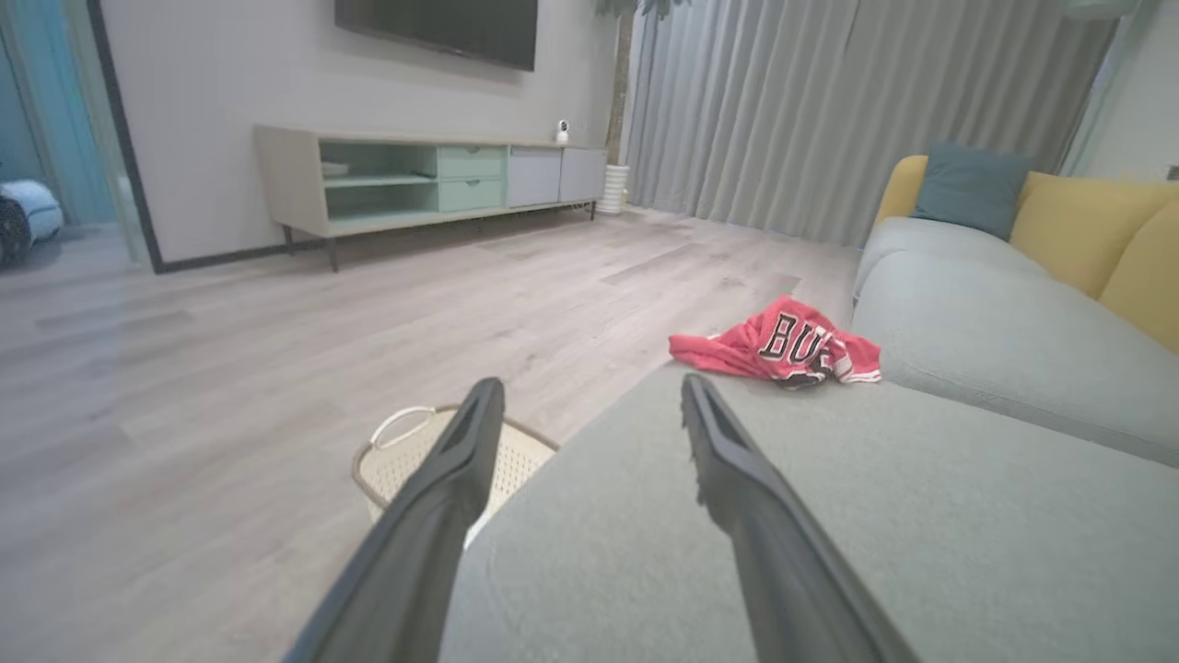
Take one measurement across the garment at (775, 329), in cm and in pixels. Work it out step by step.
Real size ≈ 8.4 cm
Endpoints: (775, 301), (775, 379)
Size in pixels = 379 − 301 = 78 px
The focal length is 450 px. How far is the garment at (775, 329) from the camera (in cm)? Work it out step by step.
Distance from the camera = focal length × real size / size in pixels = 450 × 8.4 / 78 = 48.5 cm
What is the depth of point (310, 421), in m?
0.915
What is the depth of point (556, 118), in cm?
303.8
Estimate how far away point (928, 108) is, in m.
2.886
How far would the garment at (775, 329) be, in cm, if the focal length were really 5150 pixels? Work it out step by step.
Distance from the camera = focal length × real size / size in pixels = 5150 × 8.4 / 78 = 554.6 cm
